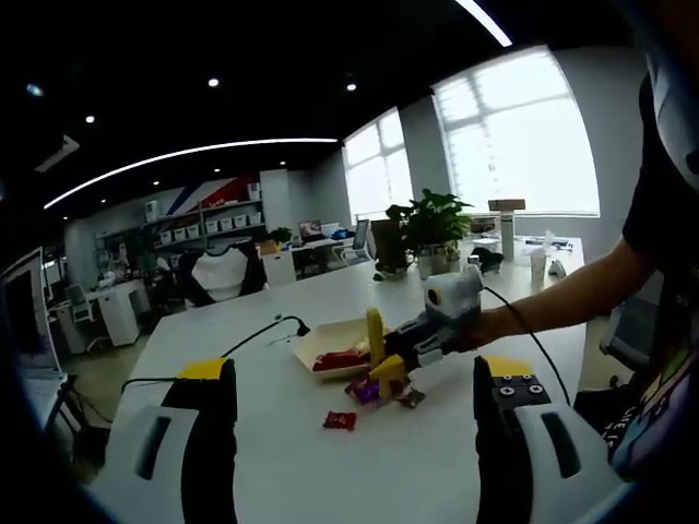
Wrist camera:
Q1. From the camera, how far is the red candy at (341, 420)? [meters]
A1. around 0.260 meters

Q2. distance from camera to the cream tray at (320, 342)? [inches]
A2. around 19.5 inches

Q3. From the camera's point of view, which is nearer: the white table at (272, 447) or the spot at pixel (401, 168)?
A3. the white table at (272, 447)

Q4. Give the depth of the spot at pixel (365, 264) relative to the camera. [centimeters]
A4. around 132.6 centimeters

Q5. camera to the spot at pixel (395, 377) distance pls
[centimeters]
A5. around 26.1 centimeters

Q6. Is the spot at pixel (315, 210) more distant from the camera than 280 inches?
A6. no

